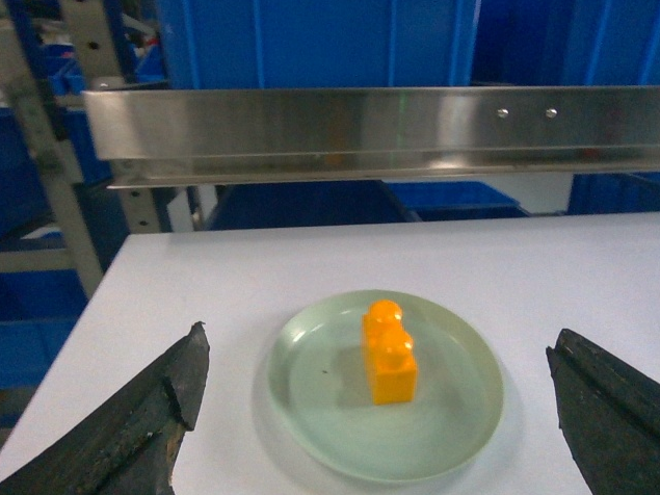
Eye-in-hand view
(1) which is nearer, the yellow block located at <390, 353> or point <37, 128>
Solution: yellow block located at <390, 353>
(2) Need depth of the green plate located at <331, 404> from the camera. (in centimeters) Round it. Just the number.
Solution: 31
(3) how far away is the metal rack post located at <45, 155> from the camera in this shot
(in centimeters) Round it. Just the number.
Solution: 57
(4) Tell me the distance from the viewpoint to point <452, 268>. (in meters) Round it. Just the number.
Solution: 0.47
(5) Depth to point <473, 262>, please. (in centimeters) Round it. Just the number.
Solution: 48
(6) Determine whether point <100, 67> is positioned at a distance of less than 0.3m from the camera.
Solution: no
